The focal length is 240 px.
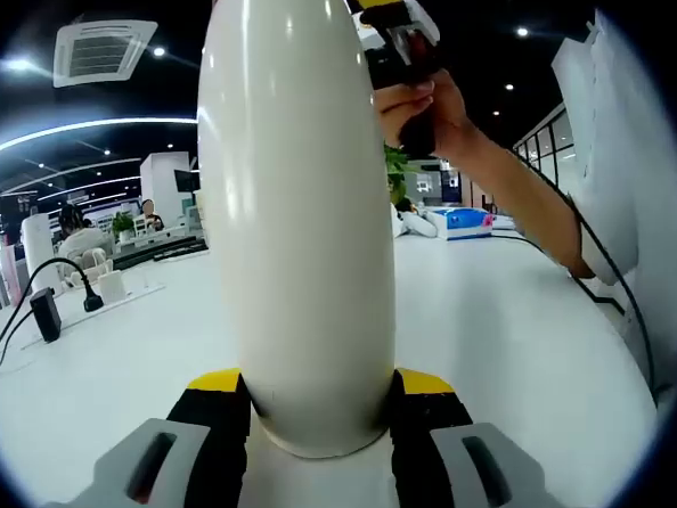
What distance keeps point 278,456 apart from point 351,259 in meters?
0.102

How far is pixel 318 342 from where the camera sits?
0.068 m

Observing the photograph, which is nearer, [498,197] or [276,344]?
[276,344]

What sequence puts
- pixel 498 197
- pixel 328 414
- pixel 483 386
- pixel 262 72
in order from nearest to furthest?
pixel 262 72, pixel 328 414, pixel 483 386, pixel 498 197

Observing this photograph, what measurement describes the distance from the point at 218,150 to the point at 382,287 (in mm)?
67

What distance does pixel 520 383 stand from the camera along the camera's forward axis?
3.93 inches

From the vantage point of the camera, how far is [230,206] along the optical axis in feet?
0.207

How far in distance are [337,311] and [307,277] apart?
14 mm

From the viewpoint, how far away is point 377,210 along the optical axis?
7.2cm

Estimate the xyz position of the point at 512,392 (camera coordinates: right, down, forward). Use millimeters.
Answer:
(102, 80, 96)

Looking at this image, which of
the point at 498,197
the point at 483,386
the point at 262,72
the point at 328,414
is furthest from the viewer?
the point at 498,197

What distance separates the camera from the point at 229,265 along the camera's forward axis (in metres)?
0.068

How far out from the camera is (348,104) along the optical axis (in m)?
0.062

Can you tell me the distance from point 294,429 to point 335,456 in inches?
1.04

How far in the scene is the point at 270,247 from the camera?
6.3cm

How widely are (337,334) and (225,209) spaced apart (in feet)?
0.163

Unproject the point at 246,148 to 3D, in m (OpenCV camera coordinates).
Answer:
(-0.025, -0.029, 0.058)

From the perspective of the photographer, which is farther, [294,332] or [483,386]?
[483,386]

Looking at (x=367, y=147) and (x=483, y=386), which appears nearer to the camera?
(x=367, y=147)

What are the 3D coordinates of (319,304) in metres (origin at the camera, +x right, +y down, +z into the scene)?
(-0.005, 0.014, 0.066)

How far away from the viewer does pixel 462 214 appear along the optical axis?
20.69 inches

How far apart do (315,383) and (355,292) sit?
0.034 meters

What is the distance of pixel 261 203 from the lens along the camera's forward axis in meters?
0.061
